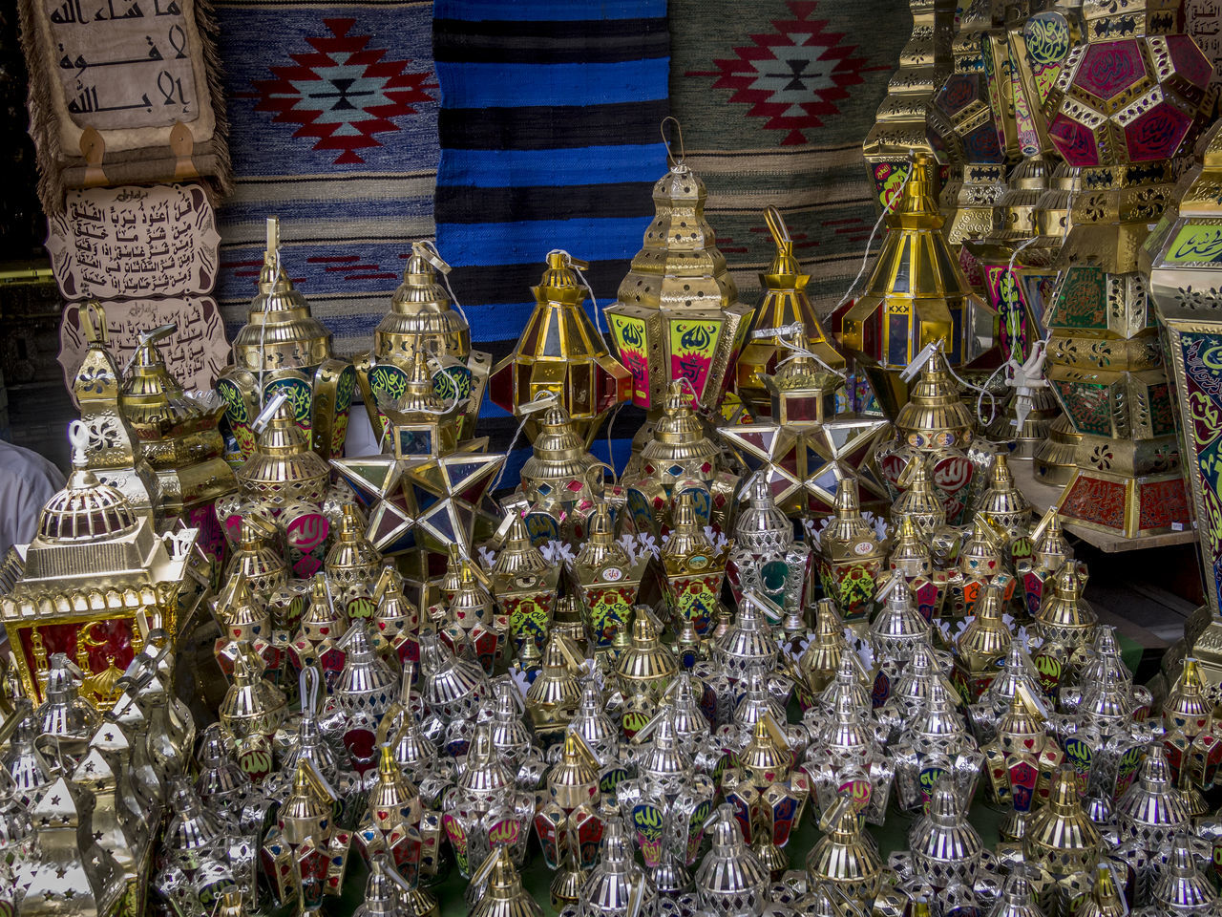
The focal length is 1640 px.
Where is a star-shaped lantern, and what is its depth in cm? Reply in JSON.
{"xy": [424, 477], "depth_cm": 212.0}
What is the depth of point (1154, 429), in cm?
215.4
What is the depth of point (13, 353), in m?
3.04
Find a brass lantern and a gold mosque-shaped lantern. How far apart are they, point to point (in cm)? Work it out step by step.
Brass lantern: at (915, 295), depth: about 234.4 cm
Gold mosque-shaped lantern: at (679, 301), depth: about 229.5 cm
Gap across the image: about 33.9 cm
Depth gap = 234.4 - 229.5 = 4.9 cm
Distance = sqrt(gap across the image^2 + depth gap^2) = sqrt(33.9^2 + 4.9^2) = 34.3 cm
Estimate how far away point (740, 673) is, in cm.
190.4
